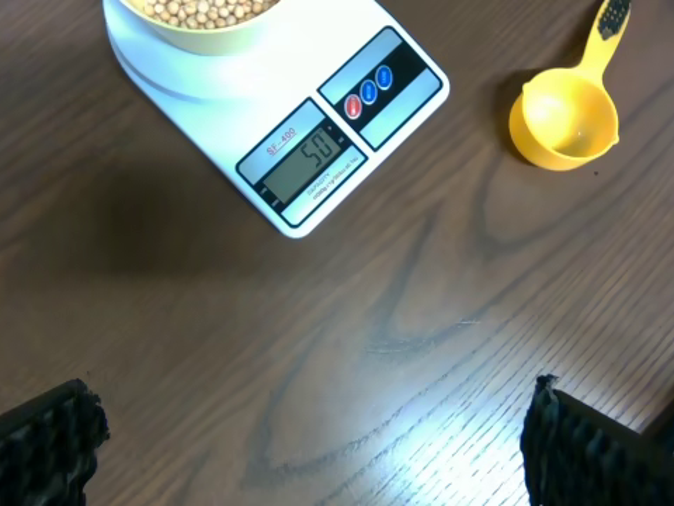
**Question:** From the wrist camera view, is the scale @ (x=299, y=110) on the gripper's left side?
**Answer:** Yes

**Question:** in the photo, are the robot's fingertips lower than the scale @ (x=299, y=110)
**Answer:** Yes.

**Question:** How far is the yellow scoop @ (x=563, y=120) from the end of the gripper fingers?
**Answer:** I estimate 29.7 cm.

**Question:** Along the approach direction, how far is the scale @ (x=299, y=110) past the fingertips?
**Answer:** Approx. 23.2 cm.

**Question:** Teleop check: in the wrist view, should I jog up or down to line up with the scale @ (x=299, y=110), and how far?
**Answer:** Jog 2.6 cm up.

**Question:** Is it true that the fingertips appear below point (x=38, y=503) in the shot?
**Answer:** No.

